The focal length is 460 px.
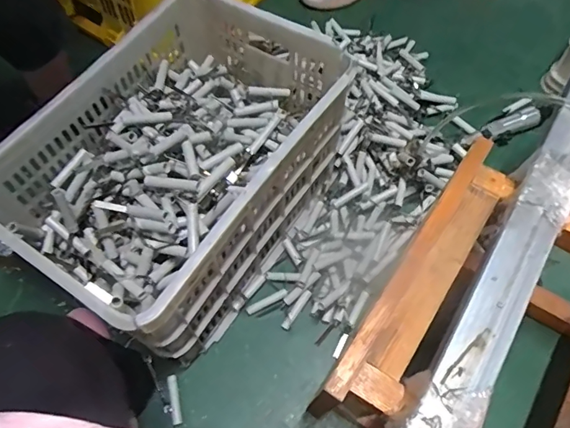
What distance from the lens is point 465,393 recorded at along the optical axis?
448 mm

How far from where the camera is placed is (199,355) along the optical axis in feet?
2.511

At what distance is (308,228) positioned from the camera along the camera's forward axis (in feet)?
2.872

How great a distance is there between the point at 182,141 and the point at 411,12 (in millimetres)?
980

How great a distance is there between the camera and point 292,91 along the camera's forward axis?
85.5 cm

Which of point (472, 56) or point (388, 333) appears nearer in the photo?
point (388, 333)

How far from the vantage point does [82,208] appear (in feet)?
2.361

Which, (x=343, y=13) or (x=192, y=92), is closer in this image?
(x=192, y=92)

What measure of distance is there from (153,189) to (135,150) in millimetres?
61

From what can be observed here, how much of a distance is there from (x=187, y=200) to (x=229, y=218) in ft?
0.321

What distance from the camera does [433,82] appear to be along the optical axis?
108.8 centimetres

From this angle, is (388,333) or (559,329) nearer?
(388,333)

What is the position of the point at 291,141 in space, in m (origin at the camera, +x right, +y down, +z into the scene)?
(0.009, -0.099, 0.637)

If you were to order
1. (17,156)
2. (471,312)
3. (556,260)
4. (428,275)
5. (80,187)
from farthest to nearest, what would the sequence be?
(556,260) → (80,187) → (17,156) → (428,275) → (471,312)

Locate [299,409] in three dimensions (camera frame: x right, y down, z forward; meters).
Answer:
(0.024, 0.317, 0.726)

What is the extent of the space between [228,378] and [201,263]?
29.2cm

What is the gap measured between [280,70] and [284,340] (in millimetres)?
496

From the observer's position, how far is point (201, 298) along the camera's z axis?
0.637 metres

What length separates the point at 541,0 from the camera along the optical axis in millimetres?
1328

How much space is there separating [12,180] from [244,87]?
1.363ft

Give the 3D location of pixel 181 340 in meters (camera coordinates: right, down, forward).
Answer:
(-0.156, 0.190, 0.669)

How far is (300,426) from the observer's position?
710mm

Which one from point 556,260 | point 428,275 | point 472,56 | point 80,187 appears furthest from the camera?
point 472,56
